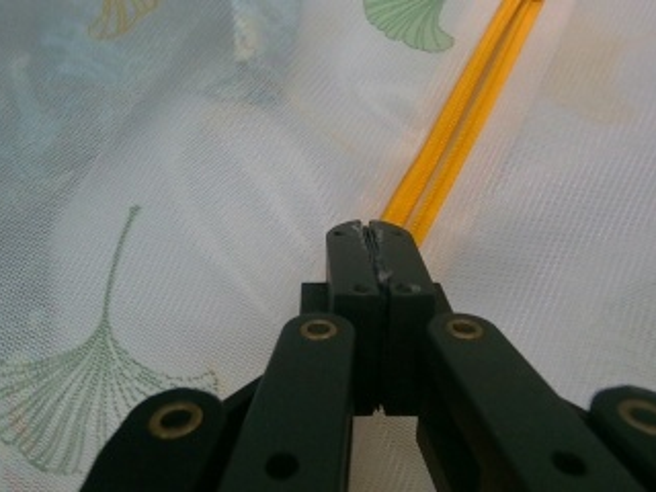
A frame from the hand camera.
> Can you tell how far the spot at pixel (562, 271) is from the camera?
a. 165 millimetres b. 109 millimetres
b
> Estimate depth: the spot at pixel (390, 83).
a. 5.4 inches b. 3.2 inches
a
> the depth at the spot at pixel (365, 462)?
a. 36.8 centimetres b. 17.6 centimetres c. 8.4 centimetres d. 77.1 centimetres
c
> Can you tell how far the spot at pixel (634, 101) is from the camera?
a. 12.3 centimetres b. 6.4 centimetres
a
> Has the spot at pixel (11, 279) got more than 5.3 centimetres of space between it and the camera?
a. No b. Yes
b
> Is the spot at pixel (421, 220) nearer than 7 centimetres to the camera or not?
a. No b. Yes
a
